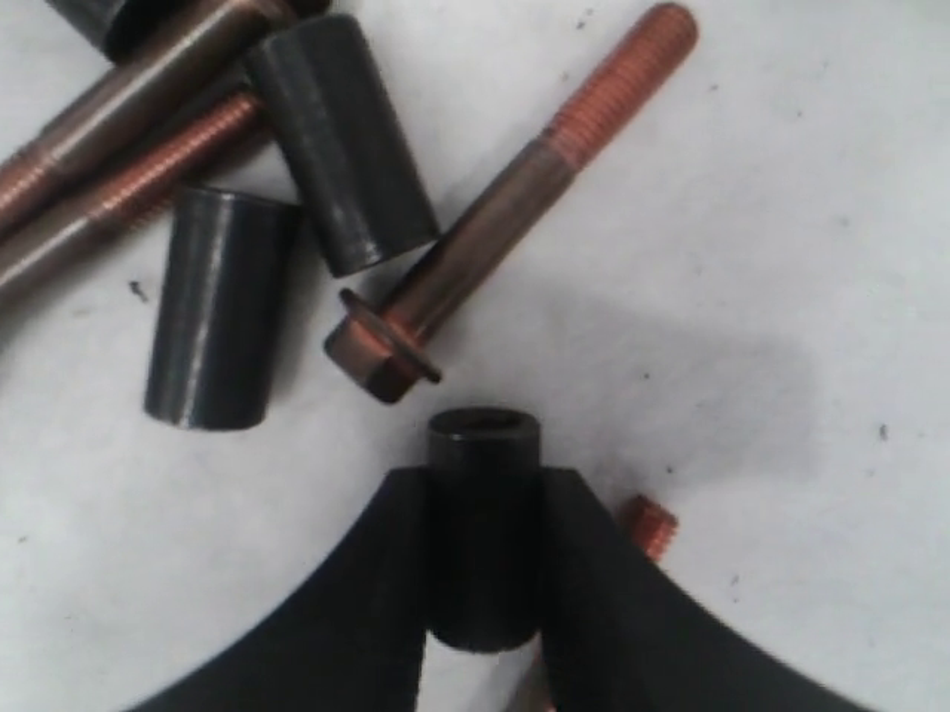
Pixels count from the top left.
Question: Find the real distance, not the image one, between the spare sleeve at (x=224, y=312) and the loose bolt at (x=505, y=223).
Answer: I'd say 4.3cm.

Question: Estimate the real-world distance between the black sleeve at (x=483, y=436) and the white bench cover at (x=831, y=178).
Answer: Straight line: 7.3cm.

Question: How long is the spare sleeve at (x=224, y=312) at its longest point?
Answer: I make the spare sleeve at (x=224, y=312) about 3.4cm.

